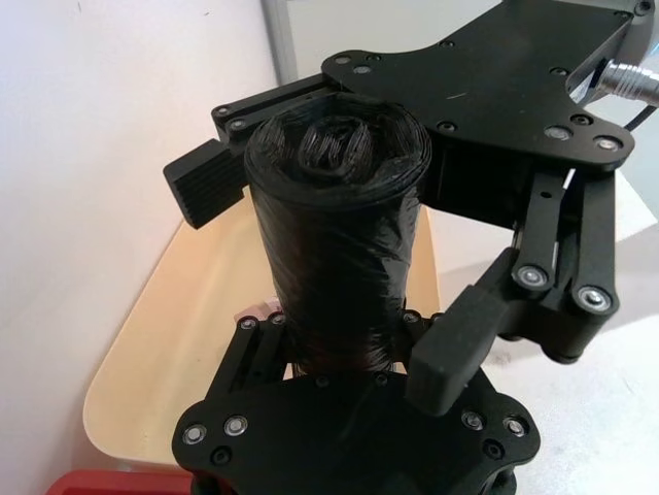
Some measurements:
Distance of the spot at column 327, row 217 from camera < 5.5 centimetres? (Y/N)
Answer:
N
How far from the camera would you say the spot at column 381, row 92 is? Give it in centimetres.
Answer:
10.9 centimetres
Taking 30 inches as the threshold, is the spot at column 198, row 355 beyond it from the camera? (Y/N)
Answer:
N
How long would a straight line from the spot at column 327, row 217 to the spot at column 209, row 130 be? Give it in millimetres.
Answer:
443 millimetres
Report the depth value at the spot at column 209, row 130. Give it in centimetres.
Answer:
48.4 centimetres
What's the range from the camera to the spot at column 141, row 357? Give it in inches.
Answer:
12.6 inches
